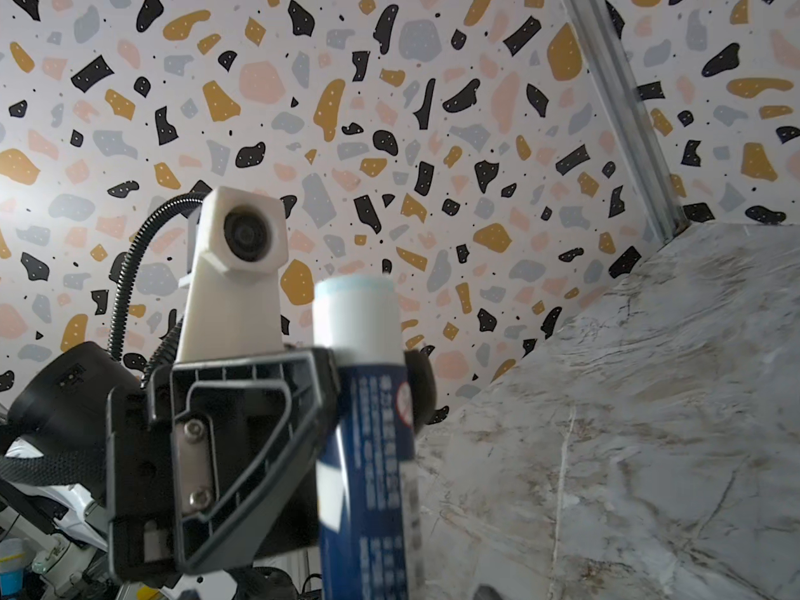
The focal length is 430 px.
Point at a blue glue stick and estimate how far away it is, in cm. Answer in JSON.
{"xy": [367, 501], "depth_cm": 9.5}
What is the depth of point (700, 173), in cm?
62.5
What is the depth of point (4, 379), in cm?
65.6
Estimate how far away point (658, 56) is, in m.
0.573
